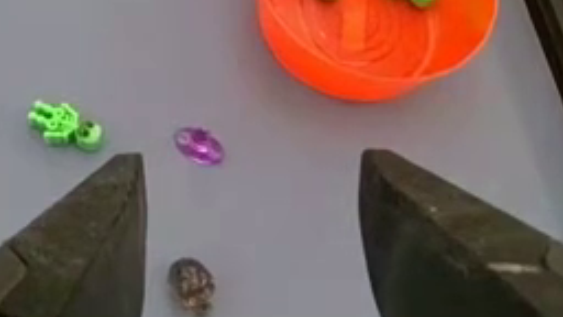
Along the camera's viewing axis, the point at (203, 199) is 32.9cm out.
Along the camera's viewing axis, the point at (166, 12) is 35.9cm out.
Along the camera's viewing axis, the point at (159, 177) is 32.8cm out.
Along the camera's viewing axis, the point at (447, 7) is 37.9cm out.
